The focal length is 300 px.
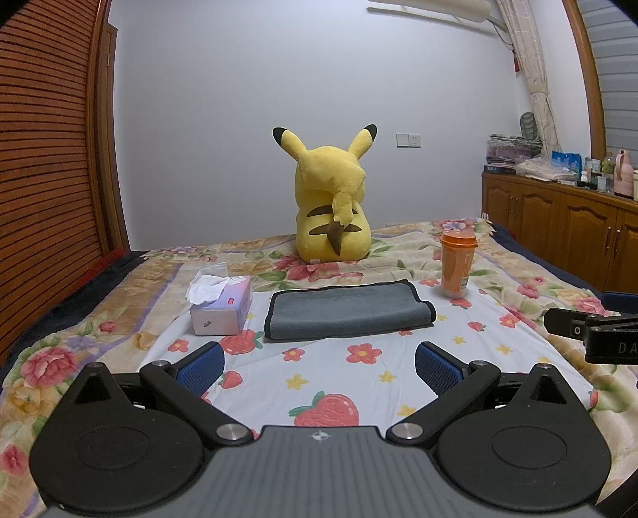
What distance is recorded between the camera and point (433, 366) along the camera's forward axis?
0.12 m

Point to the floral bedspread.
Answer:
(124, 303)

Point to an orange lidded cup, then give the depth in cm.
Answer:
(457,265), 56.3 cm

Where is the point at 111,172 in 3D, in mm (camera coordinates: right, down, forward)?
(-1369, -673, 1477)

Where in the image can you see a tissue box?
(223, 309)

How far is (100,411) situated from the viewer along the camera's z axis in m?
0.06

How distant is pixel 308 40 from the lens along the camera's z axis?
1423 mm

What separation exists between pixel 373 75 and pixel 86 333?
6.361 ft

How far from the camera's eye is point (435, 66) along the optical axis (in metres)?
1.53

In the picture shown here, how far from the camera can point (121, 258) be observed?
84.0 centimetres

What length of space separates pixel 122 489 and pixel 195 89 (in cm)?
200.7

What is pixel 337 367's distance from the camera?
0.41 m

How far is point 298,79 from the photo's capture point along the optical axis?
1.52 m

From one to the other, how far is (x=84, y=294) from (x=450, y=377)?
833mm

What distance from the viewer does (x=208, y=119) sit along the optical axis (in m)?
1.54

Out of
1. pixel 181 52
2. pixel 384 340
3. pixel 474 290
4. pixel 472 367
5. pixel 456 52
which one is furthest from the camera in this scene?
pixel 456 52

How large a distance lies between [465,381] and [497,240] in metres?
1.14

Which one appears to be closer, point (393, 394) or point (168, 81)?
point (393, 394)

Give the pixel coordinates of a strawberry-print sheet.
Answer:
(359,371)

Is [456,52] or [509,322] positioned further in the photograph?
[456,52]

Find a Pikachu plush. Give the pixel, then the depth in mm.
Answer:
[331, 215], 843 mm

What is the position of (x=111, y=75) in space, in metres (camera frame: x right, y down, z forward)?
(-1.420, -1.350, 1.254)
